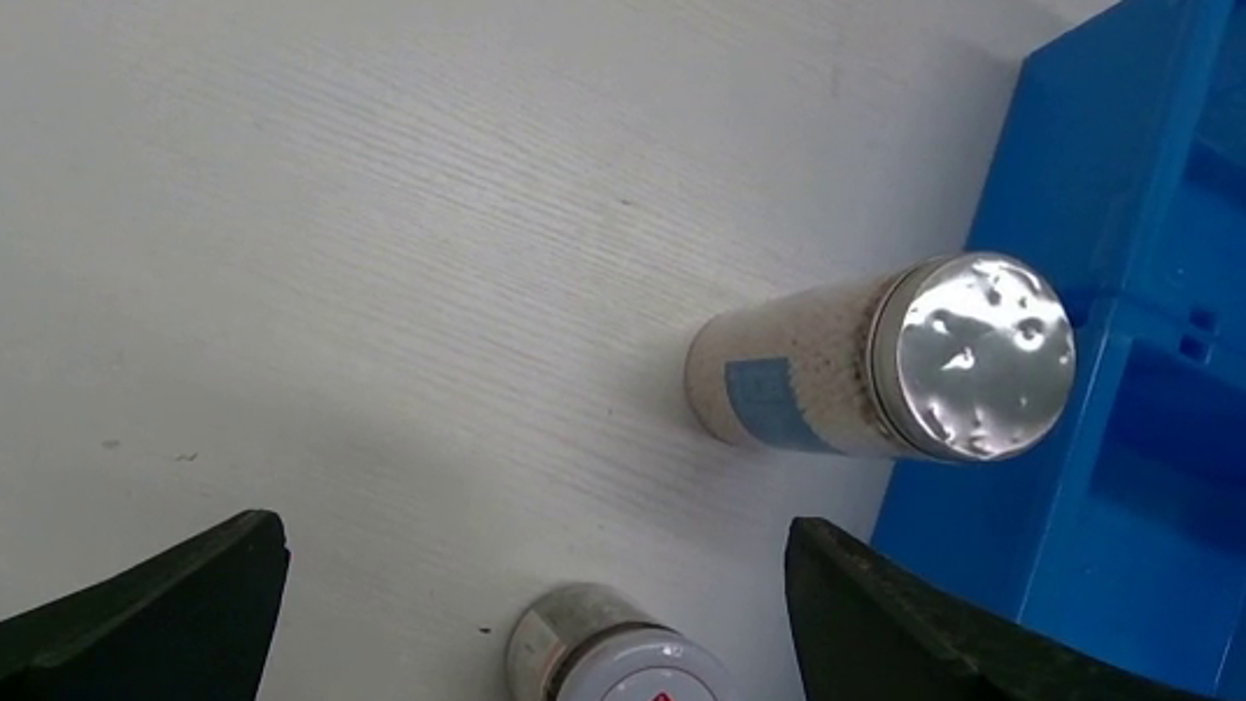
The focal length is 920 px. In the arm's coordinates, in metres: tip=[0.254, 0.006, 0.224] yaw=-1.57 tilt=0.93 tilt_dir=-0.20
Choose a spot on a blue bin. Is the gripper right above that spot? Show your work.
Blue bin: at (1156, 173)
Where the gripper would land: (406, 487)
Gap right in the image ≈ 0.236 m
Gap up in the image ≈ 0.108 m
Image right, in the arm's axes = (cos(yaw), sin(yaw)) = (cos(-1.57), sin(-1.57)) = (0.001, -1.000)
Image up, in the arm's axes = (-sin(yaw), cos(yaw)) = (1.000, 0.001)
Move = gap right * image right + gap up * image up = 0.236 * (0.001, -1.000) + 0.108 * (1.000, 0.001) = (0.108, -0.236) m
Goal = tip + move = (0.254, 0.006) + (0.108, -0.236) = (0.362, -0.230) m
Distance to move = sqrt(0.108^2 + (-0.236)^2) = 0.260 m
Lined up (within 0.02 m)? 0.260 >= 0.02, so no
